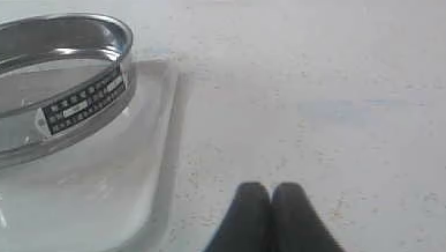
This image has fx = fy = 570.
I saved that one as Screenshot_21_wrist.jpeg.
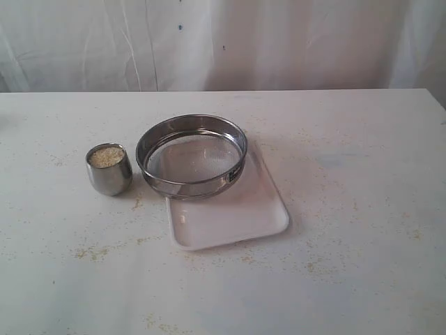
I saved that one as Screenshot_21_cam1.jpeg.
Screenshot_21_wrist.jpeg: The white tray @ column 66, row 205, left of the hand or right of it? left
